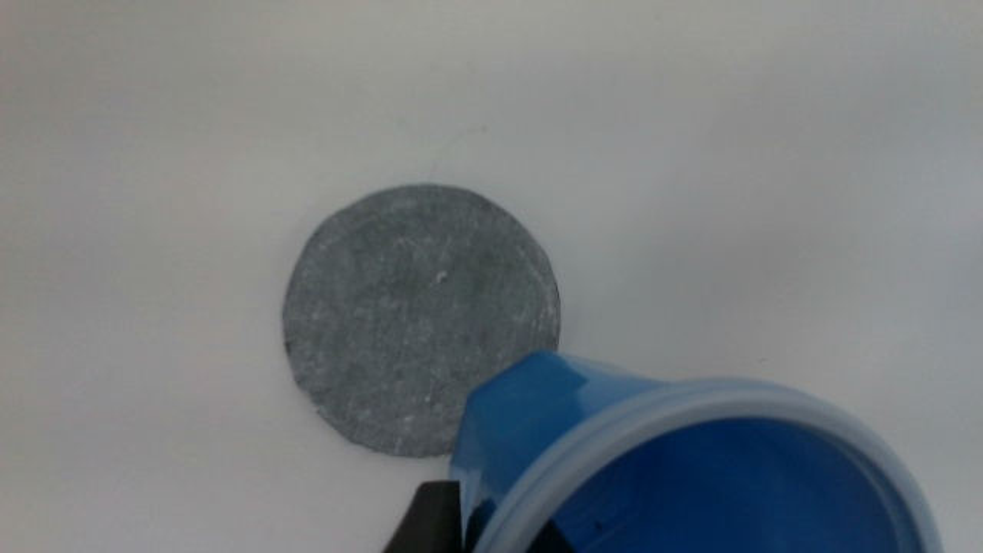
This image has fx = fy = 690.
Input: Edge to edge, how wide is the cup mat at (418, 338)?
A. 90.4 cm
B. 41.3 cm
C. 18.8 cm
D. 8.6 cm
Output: D. 8.6 cm
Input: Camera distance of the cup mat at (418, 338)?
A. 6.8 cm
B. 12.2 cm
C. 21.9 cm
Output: C. 21.9 cm
